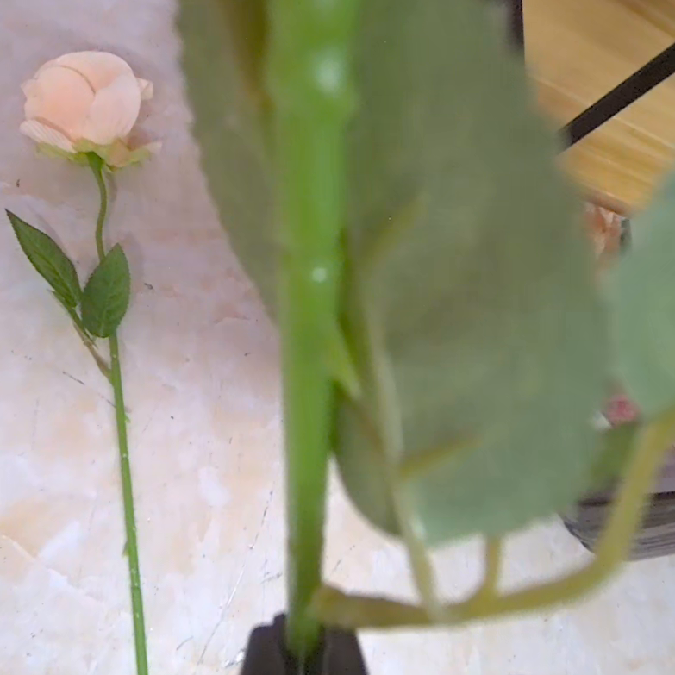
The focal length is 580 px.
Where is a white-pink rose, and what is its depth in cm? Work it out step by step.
Location: (85, 93)
Endpoints: (25, 102), (140, 111)
Span in pixels = √((140 − 25)² + (111 − 102)²) = 115 px
Real span ≈ 6.9 cm
Depth = focal length × real span ÷ span in pixels = 580 × 6.9 ÷ 115 = 34.8 cm
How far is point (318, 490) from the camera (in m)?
0.07
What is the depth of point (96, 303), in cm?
35.6
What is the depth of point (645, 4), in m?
0.39
